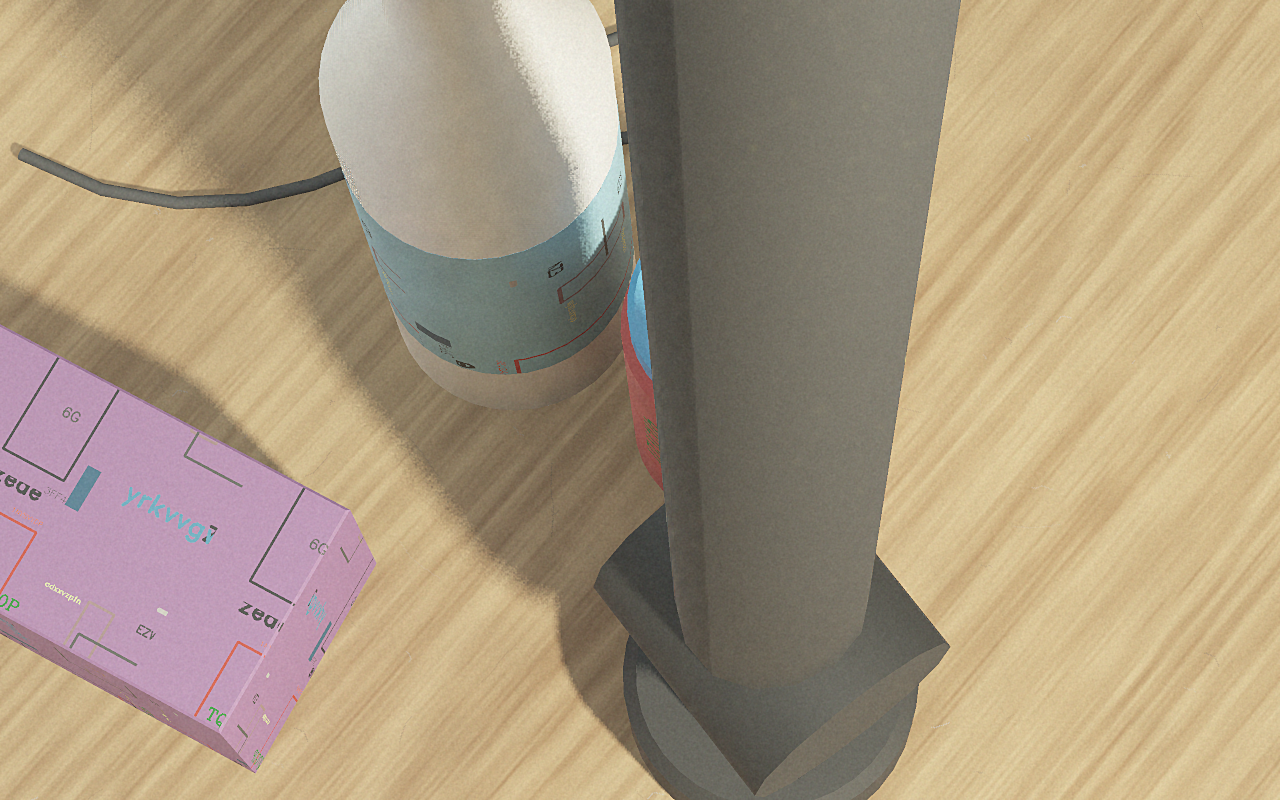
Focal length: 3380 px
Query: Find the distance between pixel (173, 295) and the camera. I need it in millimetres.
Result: From where the picture was taken, pixel (173, 295) is about 1054mm away.
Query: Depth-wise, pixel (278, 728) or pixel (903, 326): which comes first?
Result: Looking at pixel (278, 728) and pixel (903, 326), the camera sits closer to pixel (903, 326).
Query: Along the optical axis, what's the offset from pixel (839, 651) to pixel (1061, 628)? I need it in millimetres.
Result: Measured from the camera, pixel (1061, 628) sits behind pixel (839, 651) by 159mm.
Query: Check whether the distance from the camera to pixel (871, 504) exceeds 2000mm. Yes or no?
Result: no
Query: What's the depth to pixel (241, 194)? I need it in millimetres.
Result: Pixel (241, 194) lies at roughly 1058mm from the camera.
